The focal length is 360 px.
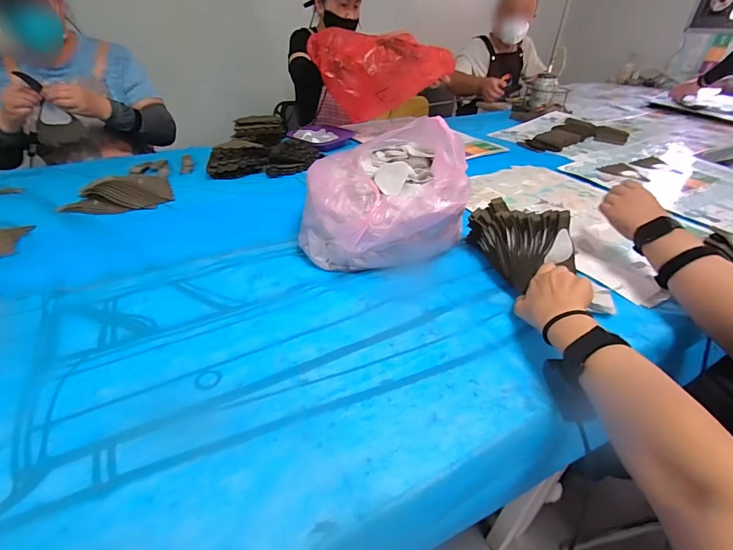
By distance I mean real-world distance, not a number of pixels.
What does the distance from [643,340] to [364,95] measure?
997mm

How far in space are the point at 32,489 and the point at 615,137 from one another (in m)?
1.65

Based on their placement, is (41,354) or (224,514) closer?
(224,514)

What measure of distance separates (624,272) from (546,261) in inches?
7.28

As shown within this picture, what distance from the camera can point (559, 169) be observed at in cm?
104.2

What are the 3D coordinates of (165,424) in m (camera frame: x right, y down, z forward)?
(-0.220, 0.164, 0.397)

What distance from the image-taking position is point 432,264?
63.9 cm

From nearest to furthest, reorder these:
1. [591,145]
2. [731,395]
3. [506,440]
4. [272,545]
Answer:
[272,545], [506,440], [731,395], [591,145]

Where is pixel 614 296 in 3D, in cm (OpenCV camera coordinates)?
(38.8, 3.3, 56.7)

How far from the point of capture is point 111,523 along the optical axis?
319 mm

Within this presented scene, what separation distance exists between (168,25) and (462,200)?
1.37m

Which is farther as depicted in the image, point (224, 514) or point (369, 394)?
point (369, 394)

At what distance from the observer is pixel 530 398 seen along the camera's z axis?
42.5cm

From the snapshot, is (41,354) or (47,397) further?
(41,354)

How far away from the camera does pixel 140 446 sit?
37.7 cm

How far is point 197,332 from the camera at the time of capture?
51.5 centimetres

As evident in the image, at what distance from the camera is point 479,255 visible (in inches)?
26.41

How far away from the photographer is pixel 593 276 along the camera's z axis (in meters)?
0.61

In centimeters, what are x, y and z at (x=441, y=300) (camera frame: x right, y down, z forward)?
(11.5, 4.0, 55.6)

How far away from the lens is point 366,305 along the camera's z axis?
557mm

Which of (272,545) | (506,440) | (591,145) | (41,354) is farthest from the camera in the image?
(591,145)

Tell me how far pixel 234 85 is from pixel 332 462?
5.158ft

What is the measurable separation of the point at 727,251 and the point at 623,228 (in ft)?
0.69
